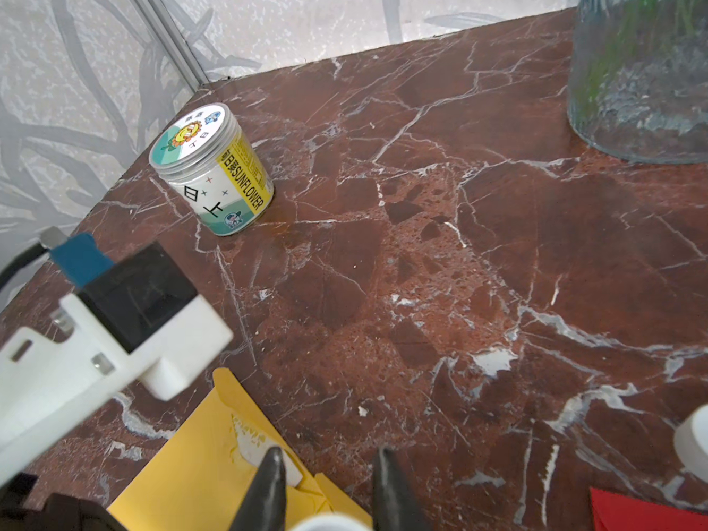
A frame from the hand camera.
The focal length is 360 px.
<question>Is the surface at (374, 337) in excess of 32 centimeters from the lens?</question>
<answer>Nope.</answer>
<question>the depth at the surface at (366, 316)?</question>
<answer>Around 24.6 centimeters.</answer>
<question>whether the surface at (271, 2) is farther from the viewer than the surface at (591, 149)</question>
<answer>Yep.</answer>
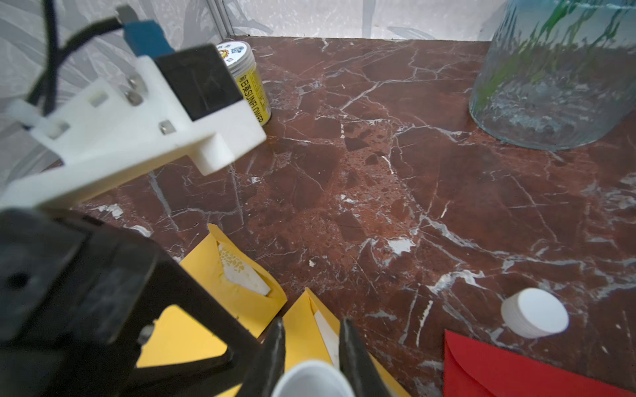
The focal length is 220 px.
<question>Is the surface at (272, 18) in excess of 30 centimeters from the lens?</question>
<answer>Yep.</answer>
<question>the depth at the surface at (139, 54)?</question>
<answer>Around 9.1 centimeters.</answer>
<question>whether the surface at (489, 82) is farther from the viewer than the surface at (77, 163)</question>
<answer>Yep.</answer>
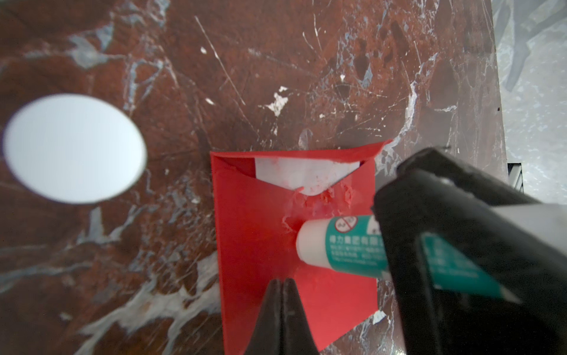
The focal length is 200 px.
<question>Is the surface at (140, 86) in excess of 4 centimeters from the lens?</question>
<answer>Yep.</answer>
<question>the depth at the surface at (506, 109)?</question>
<answer>Around 38.5 centimeters.</answer>
<question>whether the surface at (174, 117) is farther from the viewer than the surface at (370, 122)</question>
<answer>Nope.</answer>
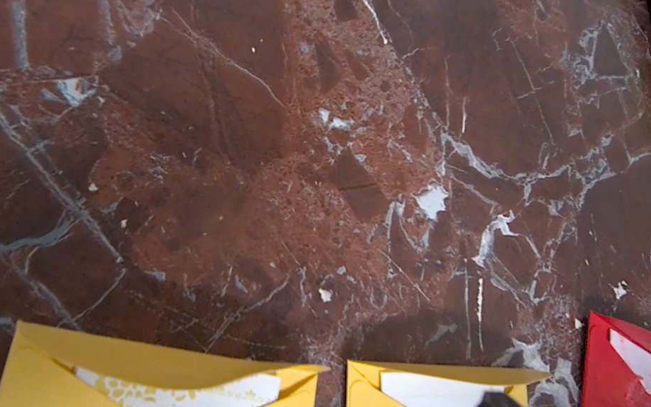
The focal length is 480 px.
<question>Is the surface at (216, 187) in excess of 8 centimeters from the lens?</question>
<answer>Yep.</answer>
<question>the depth at the surface at (335, 217)?</question>
<answer>Around 21.2 centimeters.</answer>
<question>whether the surface at (562, 52) is farther from the viewer than the surface at (40, 27)</question>
<answer>Yep.</answer>
